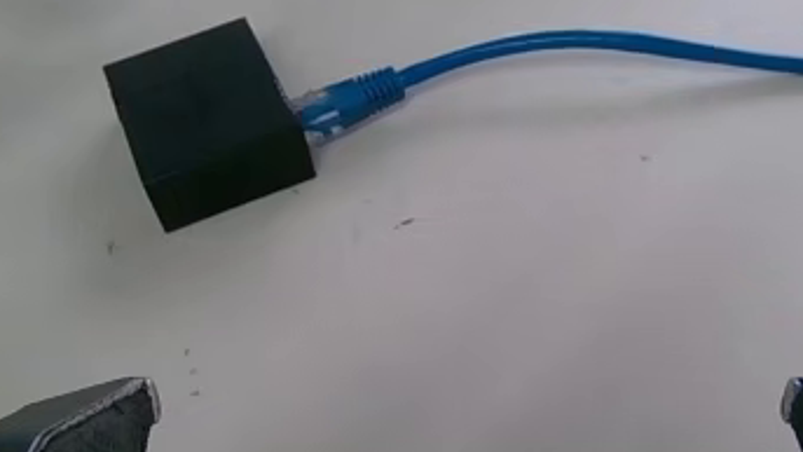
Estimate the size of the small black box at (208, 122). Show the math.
Real size ≈ 4.2 cm
Opposite edges: (131, 152), (282, 95)
Size in pixels = √((282 - 131)² + (152 - 95)²) = 161 px
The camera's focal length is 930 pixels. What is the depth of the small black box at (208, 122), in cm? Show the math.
Distance from the camera = focal length · real size / size in pixels = 930 · 4.2 / 161 = 24.3 cm
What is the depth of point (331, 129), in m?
0.25
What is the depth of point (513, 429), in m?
0.18
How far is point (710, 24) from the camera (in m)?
0.25
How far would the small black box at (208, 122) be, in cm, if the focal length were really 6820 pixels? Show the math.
Distance from the camera = focal length · real size / size in pixels = 6820 · 4.2 / 161 = 177.9 cm
